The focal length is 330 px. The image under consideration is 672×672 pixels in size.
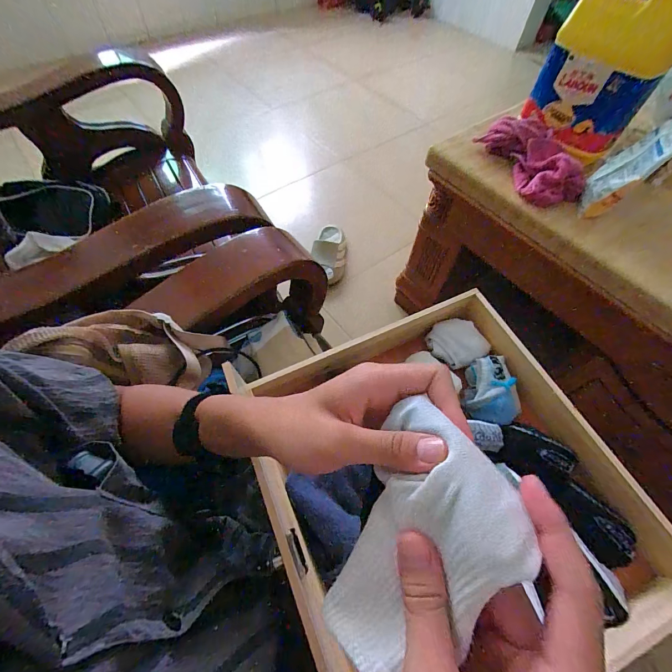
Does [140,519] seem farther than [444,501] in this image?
Yes

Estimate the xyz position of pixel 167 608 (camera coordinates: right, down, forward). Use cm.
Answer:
(-13.3, 21.6, 26.5)

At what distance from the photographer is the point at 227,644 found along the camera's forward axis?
0.288 metres

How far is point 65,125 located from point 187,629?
125.6 centimetres

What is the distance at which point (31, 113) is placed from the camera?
901 millimetres

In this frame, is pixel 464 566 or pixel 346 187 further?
pixel 346 187

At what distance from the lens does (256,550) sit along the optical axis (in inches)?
15.28

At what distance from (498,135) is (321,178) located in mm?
1177

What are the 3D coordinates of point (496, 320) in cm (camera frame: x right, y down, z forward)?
(24.0, -2.4, 49.9)

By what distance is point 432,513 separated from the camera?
0.588 ft

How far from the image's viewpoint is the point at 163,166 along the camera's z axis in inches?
44.31

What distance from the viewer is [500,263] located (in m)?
0.805

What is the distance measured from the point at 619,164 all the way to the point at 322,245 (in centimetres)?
92.6

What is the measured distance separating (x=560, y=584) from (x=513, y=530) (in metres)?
0.028

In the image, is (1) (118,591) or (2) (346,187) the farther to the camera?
(2) (346,187)

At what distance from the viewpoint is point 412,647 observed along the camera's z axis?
159 mm

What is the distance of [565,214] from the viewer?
67.3cm

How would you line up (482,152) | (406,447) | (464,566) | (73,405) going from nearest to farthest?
(464,566), (406,447), (73,405), (482,152)

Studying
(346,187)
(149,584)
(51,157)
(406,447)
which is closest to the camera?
(406,447)

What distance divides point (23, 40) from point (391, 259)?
129.9 centimetres

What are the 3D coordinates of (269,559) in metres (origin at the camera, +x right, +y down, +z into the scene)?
(-0.075, 0.254, 0.381)

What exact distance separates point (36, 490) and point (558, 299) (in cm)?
87.4

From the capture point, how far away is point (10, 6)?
30.04 inches
